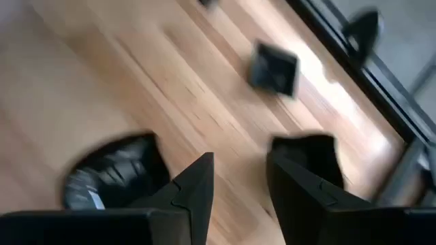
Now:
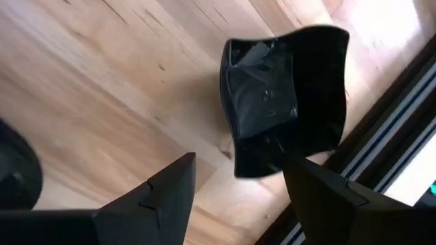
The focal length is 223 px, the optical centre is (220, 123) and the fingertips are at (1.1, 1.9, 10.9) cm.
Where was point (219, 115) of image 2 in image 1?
[263, 182]
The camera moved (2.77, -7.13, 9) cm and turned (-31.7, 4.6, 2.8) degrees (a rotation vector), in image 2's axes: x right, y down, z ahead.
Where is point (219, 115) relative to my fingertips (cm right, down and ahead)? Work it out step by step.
In image 1: (263, 182)
Lens distortion: small
Corrected for the turn = (263, 182) rotated by (31.7, -4.6, -2.8) degrees = (244, 54)
Parallax in y = 54 − 115 = -61 px
Pixels from centre = 54 − 123 = -69 px
Depth = (focal length × move down − pixels from centre × move ahead) / parallax = (223 × (-7.13) − (-69) × 9) / (-61) = (-1589.99 − (-621)) / (-61) = -968.99 / (-61) = 15.9 cm
Right of the camera = (x − centre x) × depth / focal length = (219 − 220) × 15.9 / 223 = -0.1 cm
Down from the camera = (y − centre y) × depth / focal length = (115 − 123) × 15.9 / 223 = -0.6 cm
Offset = (right, down, depth) − fingertips = (-0.1, -0.6, 15.9) − (1.1, 1.9, 10.9) = (-1.2, -2.5, 5.0) cm
Is that point where the fingertips would close? no
